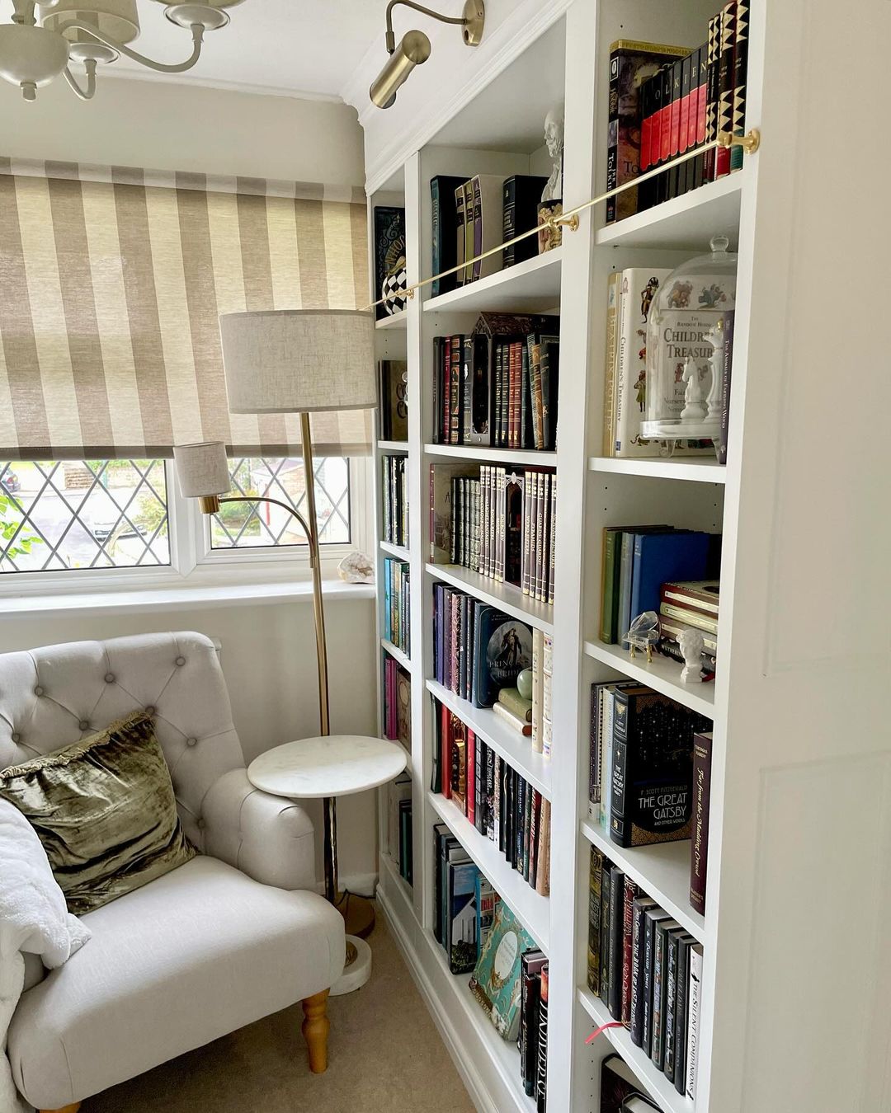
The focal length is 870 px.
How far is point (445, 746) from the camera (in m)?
2.268
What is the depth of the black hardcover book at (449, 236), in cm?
202.9
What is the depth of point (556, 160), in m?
1.610
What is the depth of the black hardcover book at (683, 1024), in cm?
127.6
